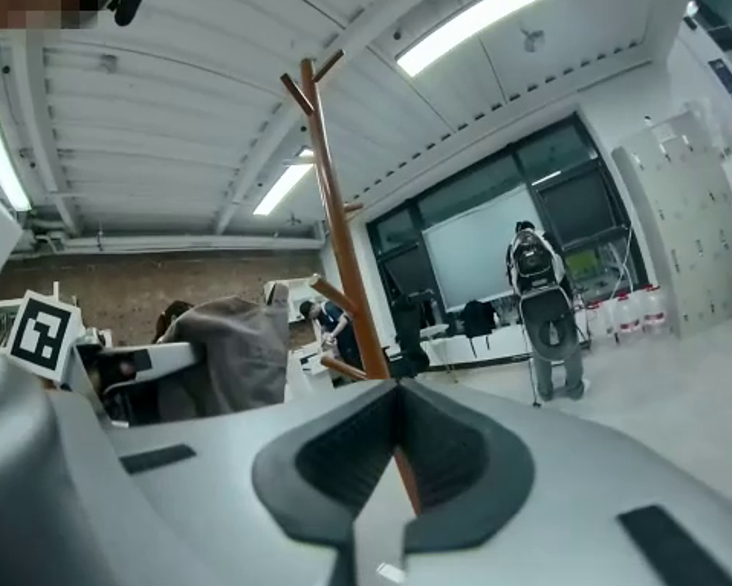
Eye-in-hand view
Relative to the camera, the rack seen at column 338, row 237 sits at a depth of 0.35 m.
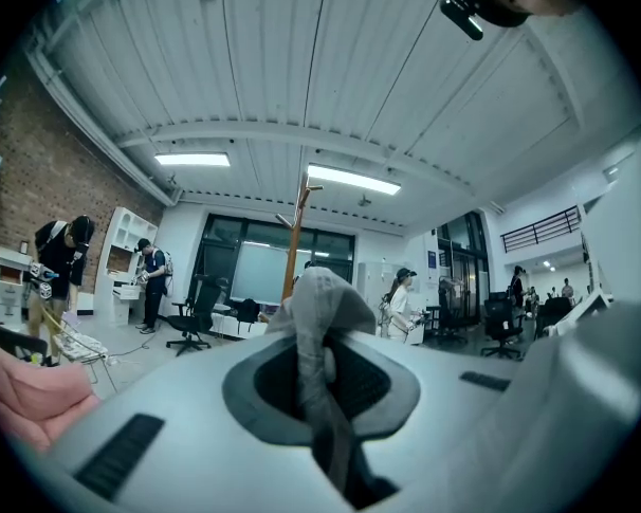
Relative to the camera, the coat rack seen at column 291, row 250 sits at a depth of 0.59 m.
